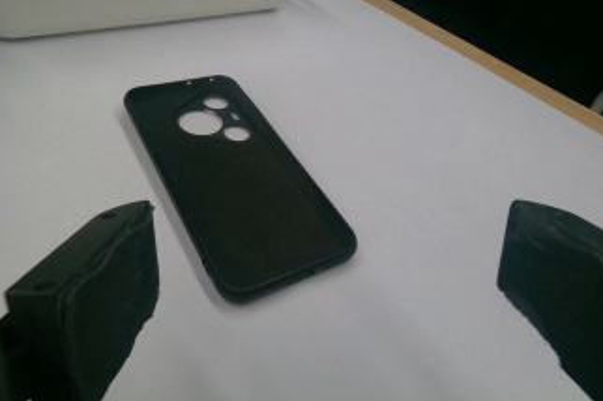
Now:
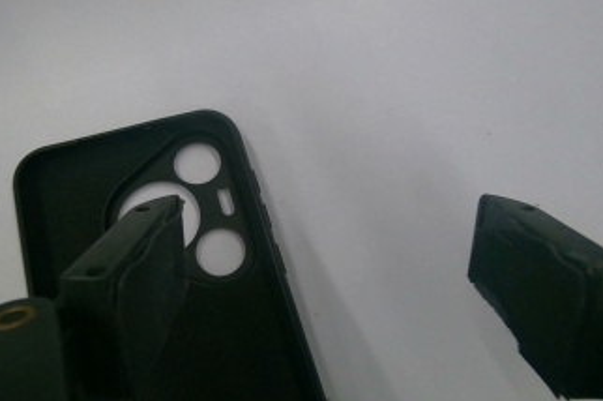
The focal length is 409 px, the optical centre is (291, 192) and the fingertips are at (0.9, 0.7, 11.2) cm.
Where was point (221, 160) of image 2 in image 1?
[230, 101]
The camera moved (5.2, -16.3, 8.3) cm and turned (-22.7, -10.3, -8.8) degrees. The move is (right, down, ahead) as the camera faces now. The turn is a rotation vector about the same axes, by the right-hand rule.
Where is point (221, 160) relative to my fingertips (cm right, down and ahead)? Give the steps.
In image 1: (230, 101)
Lens distortion: small
Without the rotation = (230, 101) rotated by (22.7, 10.3, 8.8) degrees = (332, -99)
Shift in y = -99 - 160 = -259 px
Pixels from centre = -99 - 192 = -291 px
Depth = (focal length · move down - pixels from centre · move ahead) / shift = (409 · (-16.3) - (-291) · 8.3) / (-259) = (-6666.7 - (-2415.3)) / (-259) = -4251.4 / (-259) = 16.4 cm
Right of the camera = (x - centre x) · depth / focal length = (221 - 291) · 16.4 / 409 = -2.8 cm
Down from the camera = (y - centre y) · depth / focal length = (160 - 192) · 16.4 / 409 = -1.3 cm
Offset = (right, down, depth) - fingertips = (-2.8, -1.3, 16.4) - (0.9, 0.7, 11.2) = (-3.7, -2.0, 5.2) cm
Is that point where the fingertips would close? no
